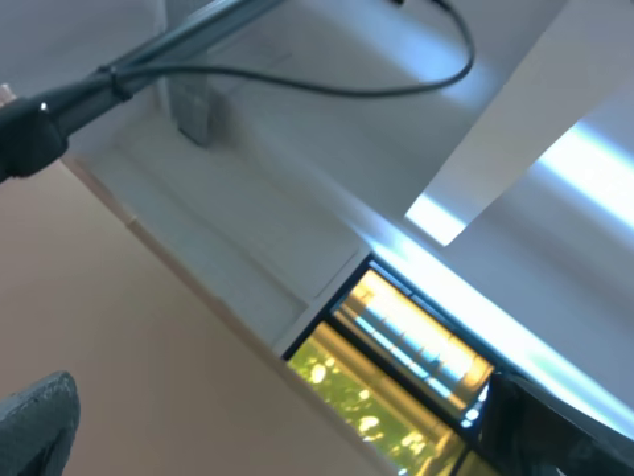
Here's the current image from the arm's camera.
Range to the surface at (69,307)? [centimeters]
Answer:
88.1 cm
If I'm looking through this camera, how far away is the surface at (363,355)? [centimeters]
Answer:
339.4 cm
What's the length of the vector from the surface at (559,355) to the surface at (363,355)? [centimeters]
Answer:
132.7 cm
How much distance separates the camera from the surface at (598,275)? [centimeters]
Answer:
255.3 cm
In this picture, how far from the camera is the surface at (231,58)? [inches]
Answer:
119.8 in
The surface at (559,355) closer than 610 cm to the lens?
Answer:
yes
